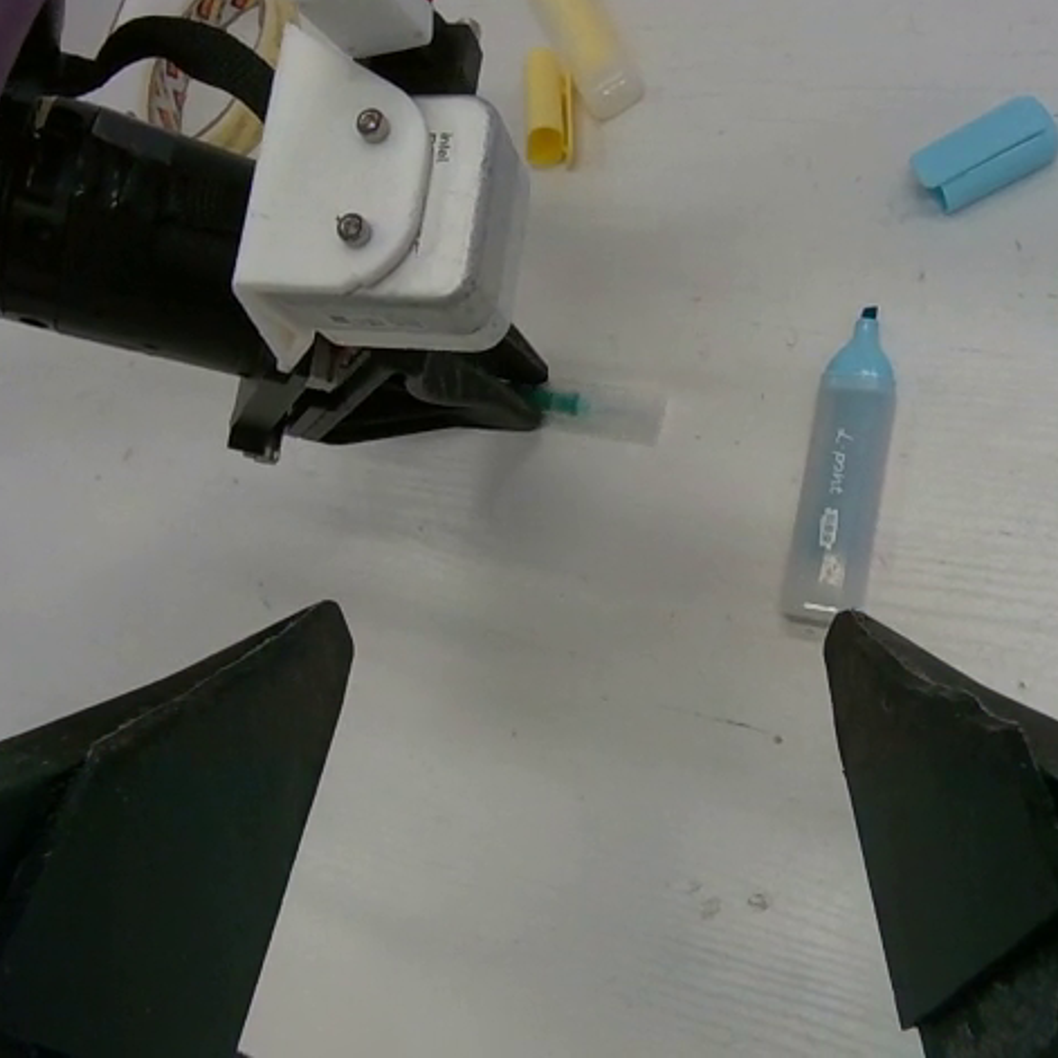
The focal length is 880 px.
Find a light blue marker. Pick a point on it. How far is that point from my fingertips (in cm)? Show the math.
Where the fingertips would meet: at (585, 630), depth ≈ 14.9 cm
Light blue marker: at (843, 486), depth ≈ 26.9 cm
Ahead = object depth − fingertip depth = 26.9 − 14.9 = 12.0 cm
Right of the fingertips ≈ 7.4 cm
Down from the fingertips ≈ -3.1 cm
Distance = √(ahead² + right² + down²) = √(12.0² + 7.4² + (-3.1)²) = 14.4 cm
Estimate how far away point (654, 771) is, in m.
0.283
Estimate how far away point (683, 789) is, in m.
0.279
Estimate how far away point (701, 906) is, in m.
0.269
